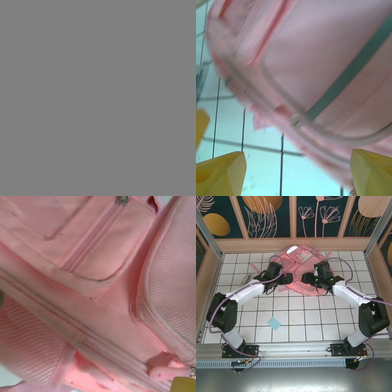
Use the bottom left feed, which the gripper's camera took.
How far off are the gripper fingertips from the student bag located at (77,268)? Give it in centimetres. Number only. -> 8.3
